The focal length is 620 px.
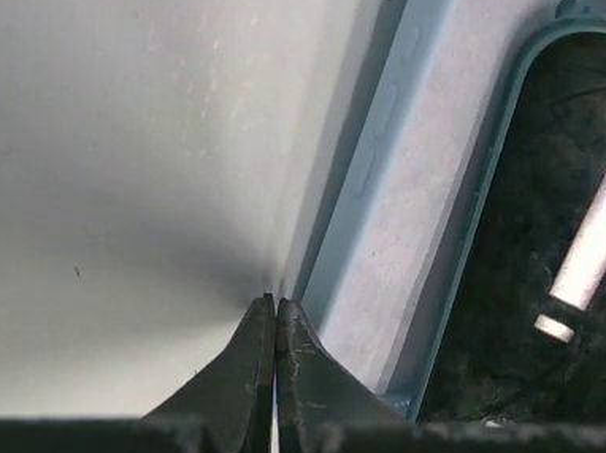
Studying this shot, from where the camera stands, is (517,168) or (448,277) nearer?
(517,168)

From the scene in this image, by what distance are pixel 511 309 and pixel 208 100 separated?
0.338 ft

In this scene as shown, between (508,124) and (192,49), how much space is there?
0.258ft

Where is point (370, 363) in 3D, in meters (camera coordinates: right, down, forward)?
(0.020, 0.040, 0.181)

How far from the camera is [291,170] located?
0.136 metres

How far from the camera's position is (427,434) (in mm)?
34

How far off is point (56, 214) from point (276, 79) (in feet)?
0.162

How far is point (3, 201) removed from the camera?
0.108 meters

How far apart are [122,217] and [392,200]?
63 mm

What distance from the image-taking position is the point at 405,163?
0.473 feet

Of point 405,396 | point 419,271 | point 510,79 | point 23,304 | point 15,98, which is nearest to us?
point 15,98

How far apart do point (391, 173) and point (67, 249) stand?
7.2 centimetres

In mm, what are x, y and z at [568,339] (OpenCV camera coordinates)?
(74, 31, 173)

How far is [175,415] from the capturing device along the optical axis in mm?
79

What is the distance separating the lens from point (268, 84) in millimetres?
122

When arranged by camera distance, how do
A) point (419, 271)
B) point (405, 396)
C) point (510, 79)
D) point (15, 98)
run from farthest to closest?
point (405, 396)
point (419, 271)
point (510, 79)
point (15, 98)

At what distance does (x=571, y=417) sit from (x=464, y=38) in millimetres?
119

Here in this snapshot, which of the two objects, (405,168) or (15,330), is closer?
(15,330)

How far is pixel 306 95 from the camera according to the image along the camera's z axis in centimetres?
12.8

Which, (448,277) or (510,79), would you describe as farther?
(448,277)

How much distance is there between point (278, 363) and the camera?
0.344ft

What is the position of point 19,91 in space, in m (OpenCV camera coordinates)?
(-0.046, -0.022, 0.099)

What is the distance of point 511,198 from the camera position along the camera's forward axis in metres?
0.157
